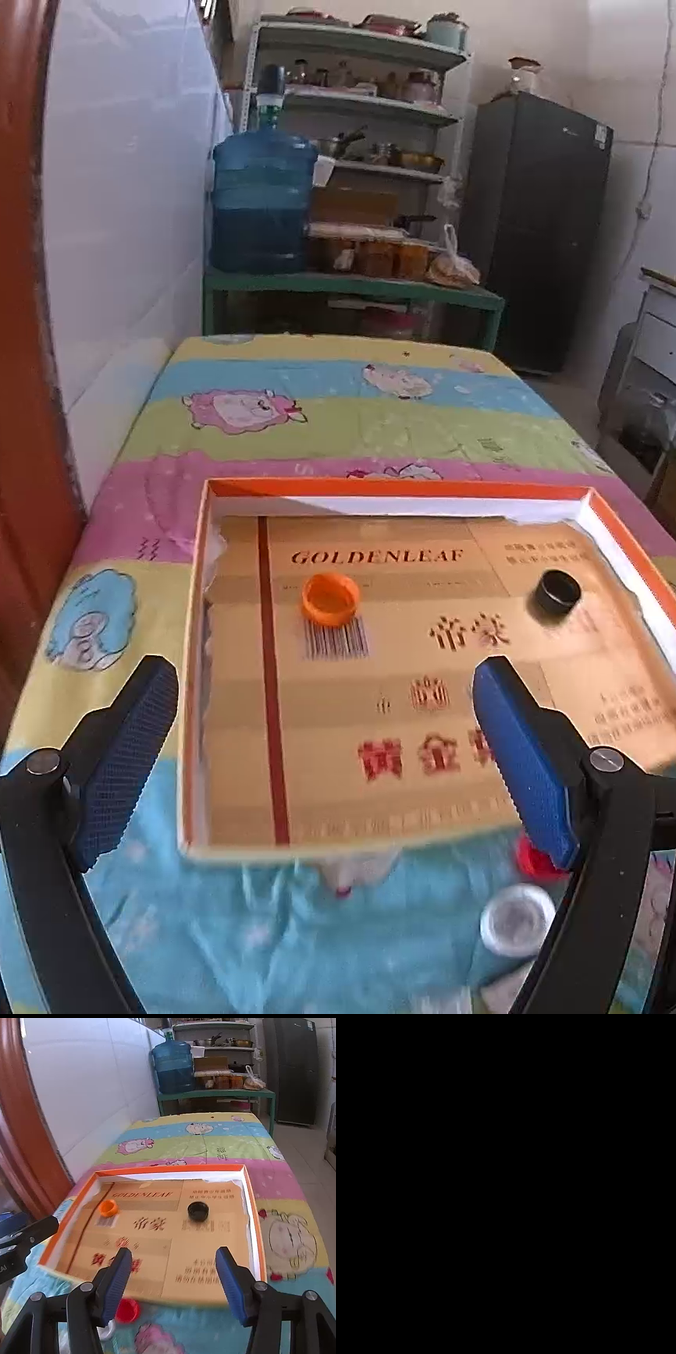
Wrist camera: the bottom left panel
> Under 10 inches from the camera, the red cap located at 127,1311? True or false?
true
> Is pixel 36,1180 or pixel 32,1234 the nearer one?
pixel 32,1234
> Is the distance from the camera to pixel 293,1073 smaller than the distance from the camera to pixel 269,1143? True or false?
false
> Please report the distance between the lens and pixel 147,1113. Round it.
38 inches
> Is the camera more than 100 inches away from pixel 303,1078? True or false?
false
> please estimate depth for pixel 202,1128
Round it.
21 inches
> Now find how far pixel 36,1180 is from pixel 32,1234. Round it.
10 inches
